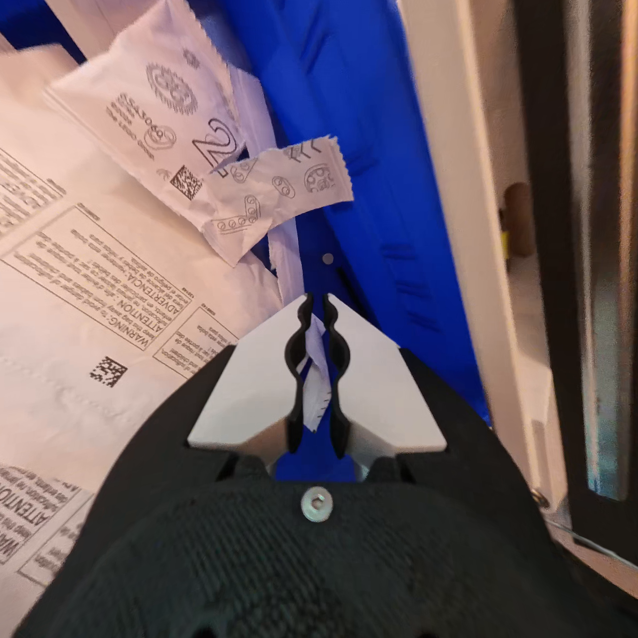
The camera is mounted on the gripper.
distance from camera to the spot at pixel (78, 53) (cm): 13
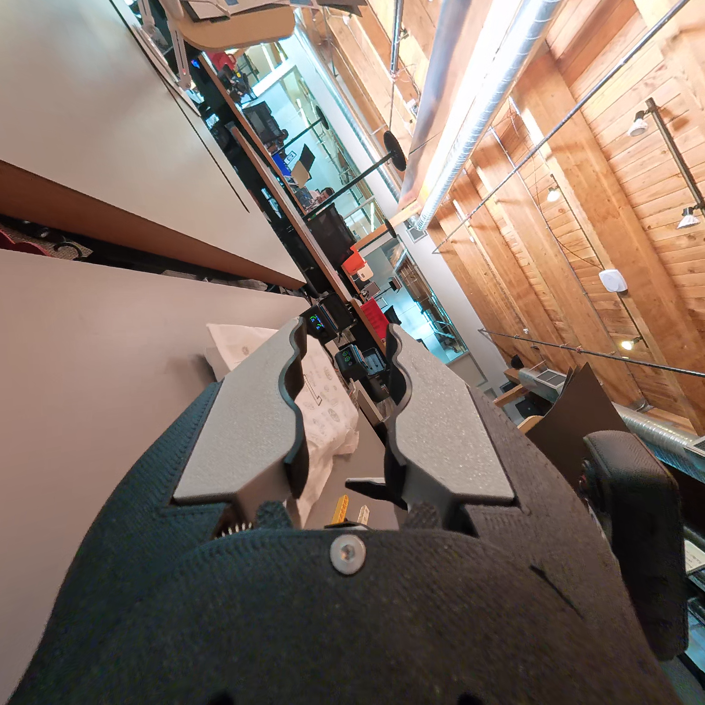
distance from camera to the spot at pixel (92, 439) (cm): 13
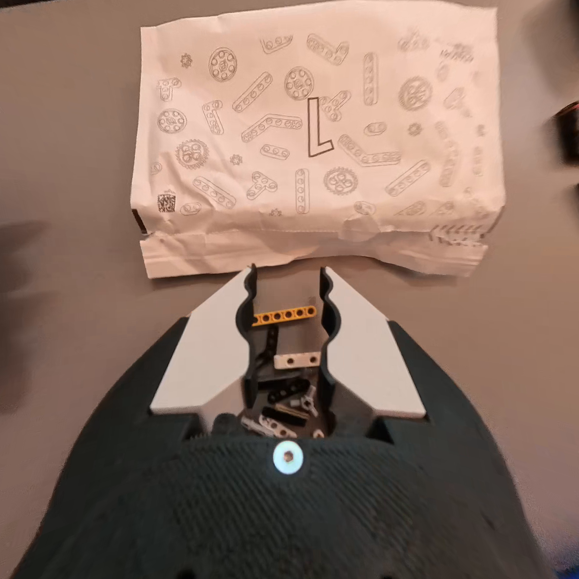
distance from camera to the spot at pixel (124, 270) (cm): 17
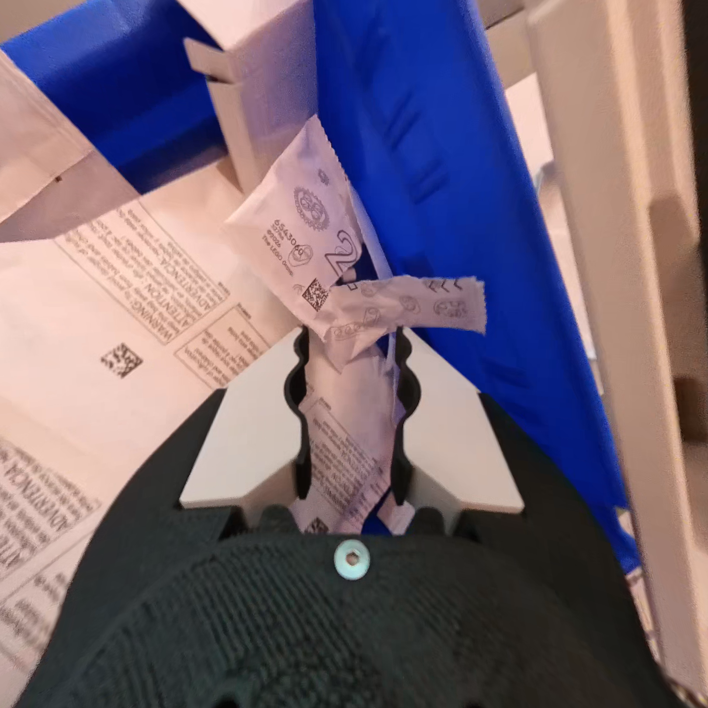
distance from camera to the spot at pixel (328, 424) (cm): 16
